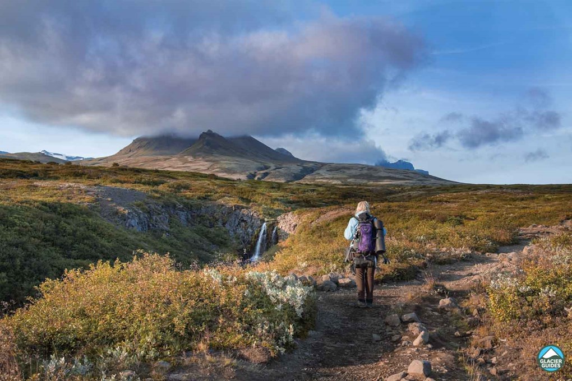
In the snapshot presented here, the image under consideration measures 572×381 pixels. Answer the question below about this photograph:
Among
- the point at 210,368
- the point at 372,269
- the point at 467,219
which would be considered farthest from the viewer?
the point at 467,219

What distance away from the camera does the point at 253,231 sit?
116ft

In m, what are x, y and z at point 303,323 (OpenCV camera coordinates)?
(0.40, 3.03, 8.01)

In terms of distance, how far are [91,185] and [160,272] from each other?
32.3 metres

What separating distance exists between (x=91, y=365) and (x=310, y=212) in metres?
27.4

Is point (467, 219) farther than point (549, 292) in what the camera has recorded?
Yes

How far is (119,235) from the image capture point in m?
22.8

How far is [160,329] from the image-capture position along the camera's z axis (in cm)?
634

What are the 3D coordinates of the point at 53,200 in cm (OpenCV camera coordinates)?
(-1616, 72, 2447)

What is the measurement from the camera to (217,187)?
51.1 meters

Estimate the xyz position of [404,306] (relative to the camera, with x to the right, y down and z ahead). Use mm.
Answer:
(3181, 3106, 9438)

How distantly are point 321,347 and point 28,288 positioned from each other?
40.6 ft

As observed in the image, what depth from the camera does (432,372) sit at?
5.75 metres

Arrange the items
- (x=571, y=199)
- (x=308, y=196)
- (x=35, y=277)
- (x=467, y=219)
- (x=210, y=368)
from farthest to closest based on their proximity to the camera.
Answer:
(x=308, y=196) → (x=571, y=199) → (x=467, y=219) → (x=35, y=277) → (x=210, y=368)

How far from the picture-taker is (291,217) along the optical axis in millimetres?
32375

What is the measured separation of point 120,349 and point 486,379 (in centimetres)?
598

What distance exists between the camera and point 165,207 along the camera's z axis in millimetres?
33469

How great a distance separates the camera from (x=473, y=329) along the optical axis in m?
7.86

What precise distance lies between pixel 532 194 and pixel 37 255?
59.6 metres

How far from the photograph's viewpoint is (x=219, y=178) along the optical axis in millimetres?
78062

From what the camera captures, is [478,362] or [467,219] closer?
[478,362]

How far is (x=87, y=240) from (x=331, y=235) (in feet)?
49.2

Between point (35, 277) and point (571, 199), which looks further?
point (571, 199)
